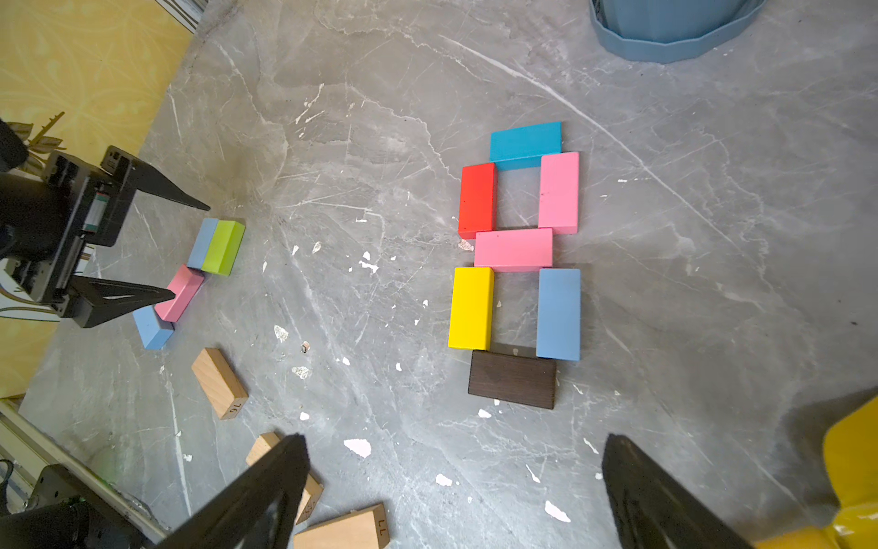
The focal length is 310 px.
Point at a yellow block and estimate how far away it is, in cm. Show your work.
Pixel: (473, 279)
Edge pixels: (451, 306), (492, 309)
Span in pixels = √((492 - 451)² + (309 - 306)²) = 41 px
Real span ≈ 3.2 cm
Distance from the camera = focal length · real span / span in pixels = 310 · 3.2 / 41 = 24.2 cm
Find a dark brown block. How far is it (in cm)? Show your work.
Pixel: (507, 378)
Edge pixels: (470, 374), (555, 385)
Span in pixels = √((555 - 470)² + (385 - 374)²) = 86 px
Real span ≈ 5.8 cm
Distance from the camera = focal length · real span / span in pixels = 310 · 5.8 / 86 = 20.9 cm
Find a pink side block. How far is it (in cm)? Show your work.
Pixel: (559, 168)
Edge pixels: (557, 234), (560, 153)
Span in pixels = √((560 - 557)² + (234 - 153)²) = 81 px
Real span ≈ 6.2 cm
Distance from the camera = focal length · real span / span in pixels = 310 · 6.2 / 81 = 23.7 cm
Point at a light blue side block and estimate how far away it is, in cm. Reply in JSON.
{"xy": [559, 281], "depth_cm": 22.1}
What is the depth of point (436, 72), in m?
0.336
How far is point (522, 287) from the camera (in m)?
0.244
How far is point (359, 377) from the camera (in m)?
0.270
